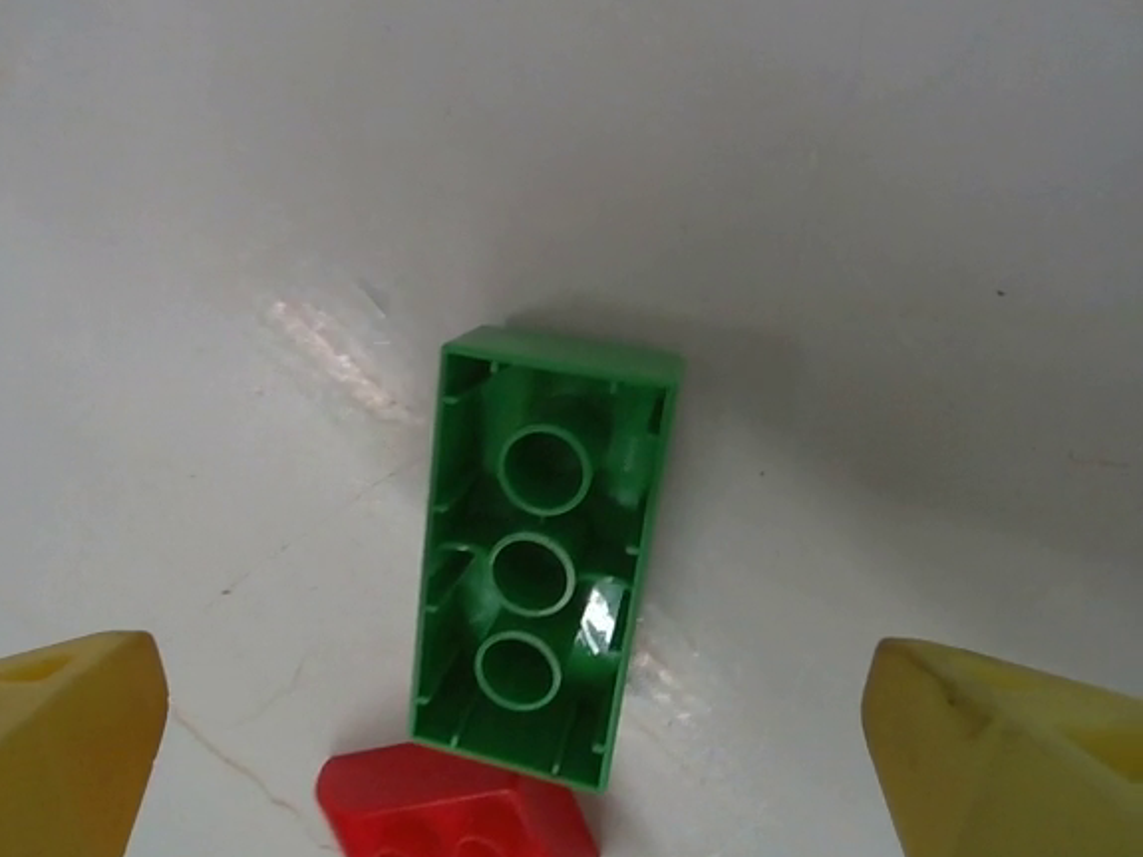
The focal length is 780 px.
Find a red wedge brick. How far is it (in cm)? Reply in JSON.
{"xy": [456, 822], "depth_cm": 12.7}
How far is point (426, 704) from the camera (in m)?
0.121
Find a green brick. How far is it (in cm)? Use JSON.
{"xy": [539, 563], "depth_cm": 11.6}
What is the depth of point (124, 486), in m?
0.154
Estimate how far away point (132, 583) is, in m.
0.159
